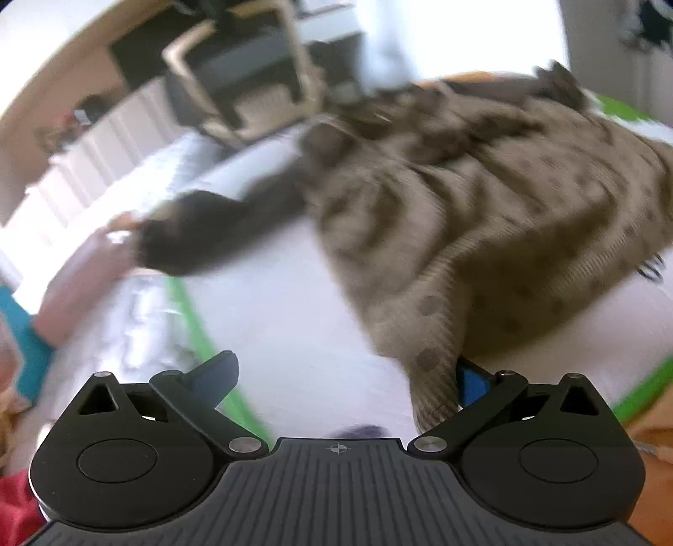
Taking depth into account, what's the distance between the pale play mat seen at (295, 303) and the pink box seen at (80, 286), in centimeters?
Best guess: 40.0 cm.
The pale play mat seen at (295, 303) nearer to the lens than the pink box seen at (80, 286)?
Yep
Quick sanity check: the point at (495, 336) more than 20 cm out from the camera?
Nope
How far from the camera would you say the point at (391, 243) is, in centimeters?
23.4 cm or so.
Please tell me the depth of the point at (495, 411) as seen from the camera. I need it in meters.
Approximately 0.072 m.
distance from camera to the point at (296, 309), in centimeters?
Its depth is about 24.0 cm.
